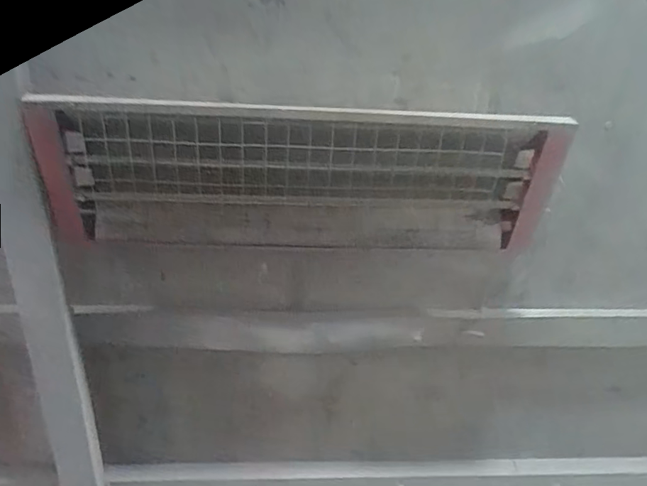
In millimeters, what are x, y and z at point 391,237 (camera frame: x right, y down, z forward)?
(91, -7, 748)

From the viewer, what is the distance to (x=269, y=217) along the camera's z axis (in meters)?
0.701

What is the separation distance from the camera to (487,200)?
72.5 centimetres

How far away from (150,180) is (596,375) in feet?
2.652

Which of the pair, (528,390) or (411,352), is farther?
(528,390)

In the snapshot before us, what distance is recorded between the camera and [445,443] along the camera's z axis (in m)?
1.008

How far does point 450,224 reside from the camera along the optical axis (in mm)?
745

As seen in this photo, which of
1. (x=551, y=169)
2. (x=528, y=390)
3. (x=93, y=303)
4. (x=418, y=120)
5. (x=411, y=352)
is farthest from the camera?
(x=528, y=390)

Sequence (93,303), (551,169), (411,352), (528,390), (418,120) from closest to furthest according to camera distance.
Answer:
(418,120) → (551,169) → (93,303) → (411,352) → (528,390)

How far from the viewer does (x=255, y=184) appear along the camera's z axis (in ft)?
2.198

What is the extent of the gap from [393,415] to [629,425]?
45.8 cm

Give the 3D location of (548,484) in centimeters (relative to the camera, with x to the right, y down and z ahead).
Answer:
(41.1, 44.2, 101.4)

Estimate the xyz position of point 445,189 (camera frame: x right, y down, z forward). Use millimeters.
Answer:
(155, -68, 706)

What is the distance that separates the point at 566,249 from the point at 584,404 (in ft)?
1.065

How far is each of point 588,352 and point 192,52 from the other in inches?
30.55

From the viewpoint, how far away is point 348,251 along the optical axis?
0.754m

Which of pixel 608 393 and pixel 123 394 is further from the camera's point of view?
pixel 608 393

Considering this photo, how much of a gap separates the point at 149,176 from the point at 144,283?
0.199m

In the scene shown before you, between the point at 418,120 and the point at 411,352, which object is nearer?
the point at 418,120

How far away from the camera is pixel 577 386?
97.6 cm

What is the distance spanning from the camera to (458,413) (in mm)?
978

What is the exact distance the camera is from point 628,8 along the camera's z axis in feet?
2.172

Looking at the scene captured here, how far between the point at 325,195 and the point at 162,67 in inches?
9.74
